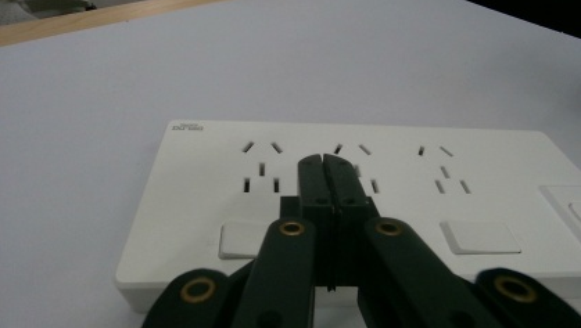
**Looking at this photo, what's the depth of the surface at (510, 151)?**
It's 16.0 cm away.

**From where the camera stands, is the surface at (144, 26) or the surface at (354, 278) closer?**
The surface at (354, 278) is closer.

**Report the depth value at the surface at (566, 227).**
The camera is 12.8 cm from the surface at (566, 227).

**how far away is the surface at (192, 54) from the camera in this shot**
24.8 cm from the camera.

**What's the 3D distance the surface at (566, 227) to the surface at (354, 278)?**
Roughly 11.2 cm in a straight line.

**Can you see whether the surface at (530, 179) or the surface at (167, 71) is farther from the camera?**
It's the surface at (167, 71).

